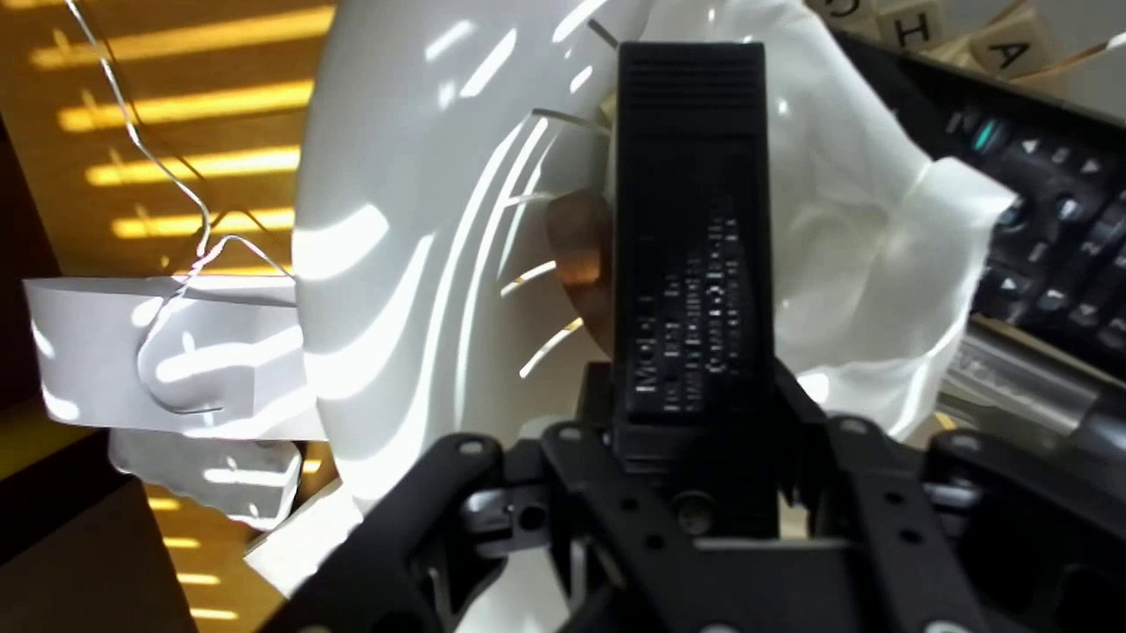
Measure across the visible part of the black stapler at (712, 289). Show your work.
Real size ≈ 3.5 cm
Endpoints: (615, 291), (771, 289)
Size in the image = √((771 - 615)² + (291 - 289)²) = 156 px
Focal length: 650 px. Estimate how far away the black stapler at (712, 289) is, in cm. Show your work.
Depth = focal length × real size / size in the image = 650 × 3.5 / 156 = 14.6 cm
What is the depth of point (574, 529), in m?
0.107
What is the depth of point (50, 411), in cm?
35.0
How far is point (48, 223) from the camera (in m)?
0.343
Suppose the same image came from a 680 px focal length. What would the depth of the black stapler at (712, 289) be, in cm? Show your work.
Depth = focal length × real size / size in the image = 680 × 3.5 / 156 = 15.3 cm
